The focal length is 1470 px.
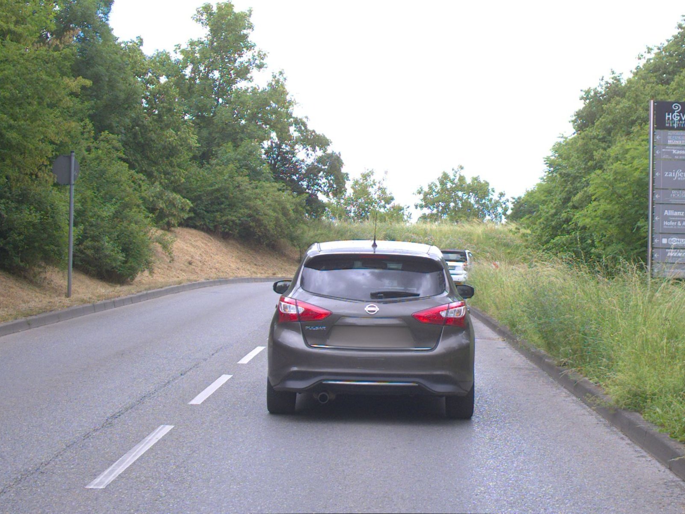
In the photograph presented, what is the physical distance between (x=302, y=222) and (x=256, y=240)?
2.34 meters

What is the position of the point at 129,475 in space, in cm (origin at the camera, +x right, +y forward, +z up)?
(-136, 942, -139)

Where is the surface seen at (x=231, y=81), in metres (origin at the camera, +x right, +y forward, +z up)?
(-5.19, 68.63, 8.17)

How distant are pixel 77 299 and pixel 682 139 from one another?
40.4 ft

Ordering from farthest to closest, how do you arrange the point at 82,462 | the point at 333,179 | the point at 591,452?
the point at 333,179 > the point at 591,452 > the point at 82,462

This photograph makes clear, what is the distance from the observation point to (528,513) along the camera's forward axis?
845 cm

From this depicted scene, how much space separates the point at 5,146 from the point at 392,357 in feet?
42.3

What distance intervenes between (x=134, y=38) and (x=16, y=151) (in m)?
25.4

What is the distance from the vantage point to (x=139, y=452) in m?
10.5

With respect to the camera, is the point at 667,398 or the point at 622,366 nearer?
the point at 667,398

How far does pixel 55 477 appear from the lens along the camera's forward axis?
9.31m

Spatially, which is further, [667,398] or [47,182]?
[47,182]

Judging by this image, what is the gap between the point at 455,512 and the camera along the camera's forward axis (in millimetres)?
8374

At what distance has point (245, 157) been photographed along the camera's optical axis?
6262cm

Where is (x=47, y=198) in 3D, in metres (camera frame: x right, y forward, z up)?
(-6.33, 31.64, 1.24)

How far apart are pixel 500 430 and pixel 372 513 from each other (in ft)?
13.2

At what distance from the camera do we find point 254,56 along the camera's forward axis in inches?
2740

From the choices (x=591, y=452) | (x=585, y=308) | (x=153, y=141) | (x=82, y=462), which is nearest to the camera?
(x=82, y=462)

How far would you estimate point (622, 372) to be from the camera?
569 inches

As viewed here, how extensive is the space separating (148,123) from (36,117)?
82.2 feet

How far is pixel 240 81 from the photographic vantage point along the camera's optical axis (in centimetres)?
6776

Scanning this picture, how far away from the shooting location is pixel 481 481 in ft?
31.1
